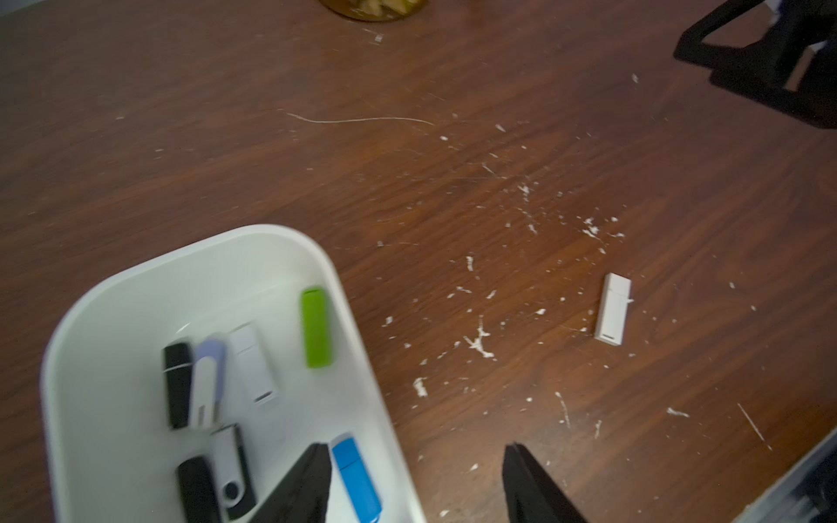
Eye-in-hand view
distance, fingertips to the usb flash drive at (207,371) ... 19.8 centimeters
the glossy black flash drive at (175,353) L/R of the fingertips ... Left
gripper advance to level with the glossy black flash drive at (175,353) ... 10.8 centimeters
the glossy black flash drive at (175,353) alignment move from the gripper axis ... Left 18.0 centimeters / down 5.7 centimeters
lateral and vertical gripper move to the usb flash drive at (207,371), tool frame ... Left 15.6 centimeters / down 6.8 centimeters
